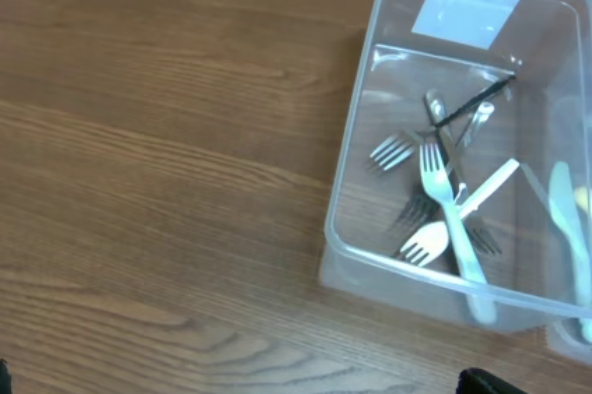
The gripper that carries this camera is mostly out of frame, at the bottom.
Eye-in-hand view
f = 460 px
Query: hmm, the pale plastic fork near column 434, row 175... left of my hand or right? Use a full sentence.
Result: The side of the gripper that the pale plastic fork near column 434, row 175 is on is the right.
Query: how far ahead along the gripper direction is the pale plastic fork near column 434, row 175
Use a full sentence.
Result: Ignoring sideways offset, the pale plastic fork near column 434, row 175 is ahead of the fingertips along the tool axis by 0.313m.
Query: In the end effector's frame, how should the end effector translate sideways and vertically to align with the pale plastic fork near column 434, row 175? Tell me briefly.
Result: Shift 0.178m right and 0.067m down.
